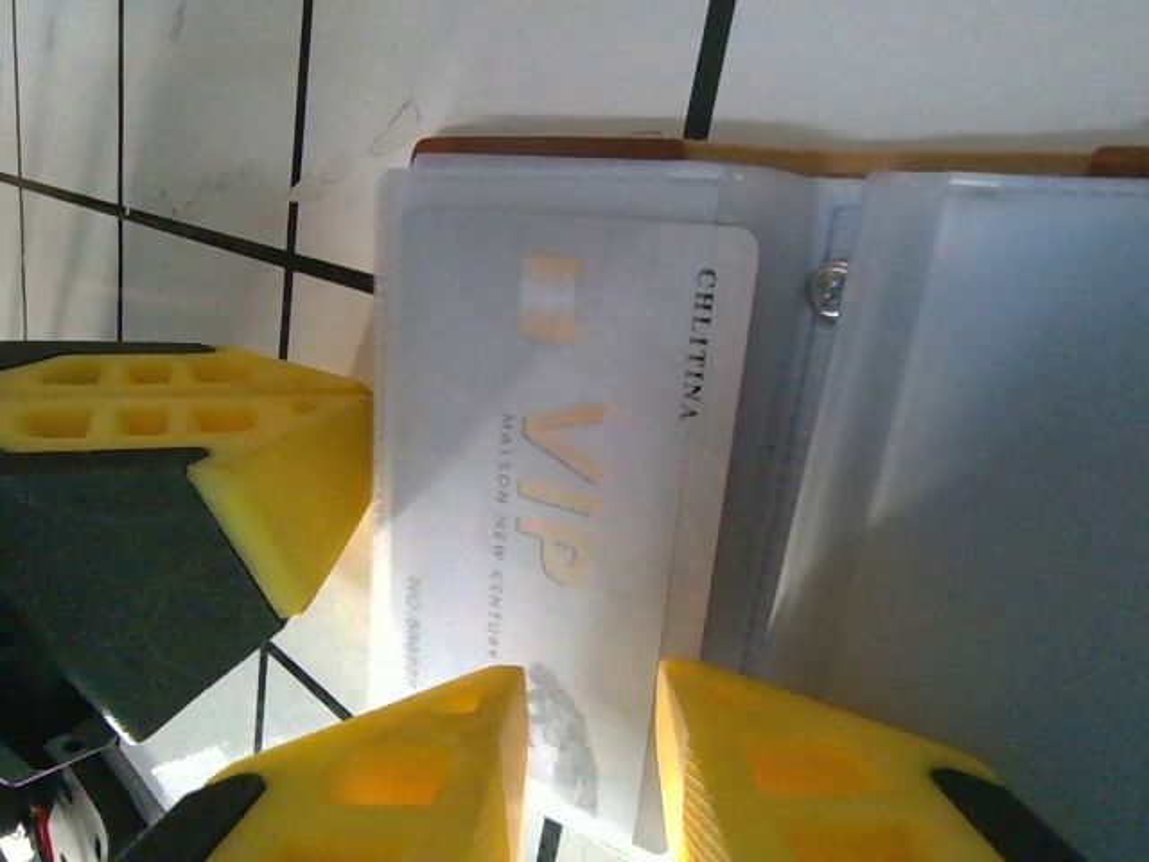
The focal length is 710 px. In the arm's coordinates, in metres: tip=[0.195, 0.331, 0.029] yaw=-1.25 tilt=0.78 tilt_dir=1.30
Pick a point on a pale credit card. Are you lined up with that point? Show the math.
Pale credit card: at (557, 467)
Where the gripper would land if lowered straight down: (599, 694)
Offset right in the image: about -0.004 m
Offset up in the image: about 0.031 m
Image right, in the arm's axes = (cos(yaw), sin(yaw)) = (cos(-1.25), sin(-1.25)) = (0.315, -0.949)
Image up, in the arm's axes = (-sin(yaw), cos(yaw)) = (0.949, 0.315)
Move = offset right * image right + offset up * image up = -0.004 * (0.315, -0.949) + 0.031 * (0.949, 0.315) = (0.028, 0.014) m
Goal = tip + move = (0.195, 0.331) + (0.028, 0.014) = (0.223, 0.345) m
Distance to move = sqrt(0.028^2 + 0.014^2) = 0.031 m
Lined up (within 0.02 m)? 0.031 >= 0.02, so no
